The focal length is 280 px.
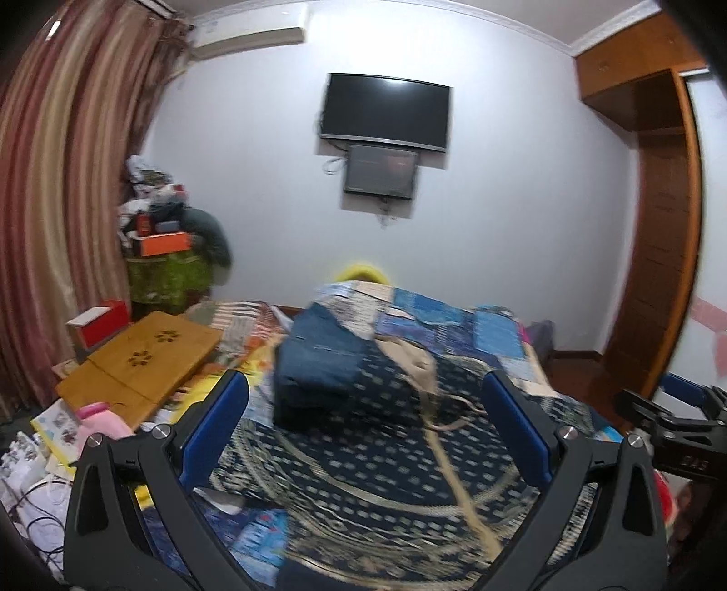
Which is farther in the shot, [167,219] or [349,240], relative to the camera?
[349,240]

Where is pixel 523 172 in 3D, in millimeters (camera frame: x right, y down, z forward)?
(1021, -775, 1458)

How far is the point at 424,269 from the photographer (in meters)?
1.673

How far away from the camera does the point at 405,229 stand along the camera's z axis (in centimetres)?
160.6

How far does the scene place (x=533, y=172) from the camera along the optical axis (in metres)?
1.453

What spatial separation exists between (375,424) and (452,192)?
1.455m

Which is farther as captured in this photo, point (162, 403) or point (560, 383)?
point (560, 383)

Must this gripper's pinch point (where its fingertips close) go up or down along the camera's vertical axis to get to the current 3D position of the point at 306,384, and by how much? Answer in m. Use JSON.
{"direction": "down", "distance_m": 0.108}

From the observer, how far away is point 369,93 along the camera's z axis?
4.294ft

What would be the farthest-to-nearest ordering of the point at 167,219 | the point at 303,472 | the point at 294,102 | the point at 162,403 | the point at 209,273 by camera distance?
the point at 209,273 → the point at 294,102 → the point at 167,219 → the point at 162,403 → the point at 303,472

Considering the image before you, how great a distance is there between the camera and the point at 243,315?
1.072m

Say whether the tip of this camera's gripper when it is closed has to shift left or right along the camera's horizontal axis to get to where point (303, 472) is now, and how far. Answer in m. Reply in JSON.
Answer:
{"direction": "left", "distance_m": 0.090}

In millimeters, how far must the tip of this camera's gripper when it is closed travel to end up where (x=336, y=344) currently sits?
454

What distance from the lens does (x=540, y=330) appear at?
1486 mm

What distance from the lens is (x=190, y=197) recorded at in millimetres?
1548

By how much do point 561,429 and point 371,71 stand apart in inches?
73.65

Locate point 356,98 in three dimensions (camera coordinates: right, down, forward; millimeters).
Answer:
(-44, -1113, 1319)

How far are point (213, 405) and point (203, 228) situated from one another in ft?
5.337

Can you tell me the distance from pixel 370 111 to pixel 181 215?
1.204 meters

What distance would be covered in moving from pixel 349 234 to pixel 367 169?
1.297 feet

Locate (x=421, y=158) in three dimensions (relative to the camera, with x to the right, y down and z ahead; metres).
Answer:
(0.336, -0.784, 1.473)

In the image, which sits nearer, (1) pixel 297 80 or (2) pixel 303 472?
(2) pixel 303 472

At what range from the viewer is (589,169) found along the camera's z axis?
4.612 ft

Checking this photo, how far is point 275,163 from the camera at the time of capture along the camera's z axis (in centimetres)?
150.0

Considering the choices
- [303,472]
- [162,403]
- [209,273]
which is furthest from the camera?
[209,273]

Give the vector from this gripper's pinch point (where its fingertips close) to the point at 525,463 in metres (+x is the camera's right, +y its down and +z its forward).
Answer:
(0.054, 0.022, -0.061)

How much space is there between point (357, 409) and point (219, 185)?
168.8 cm
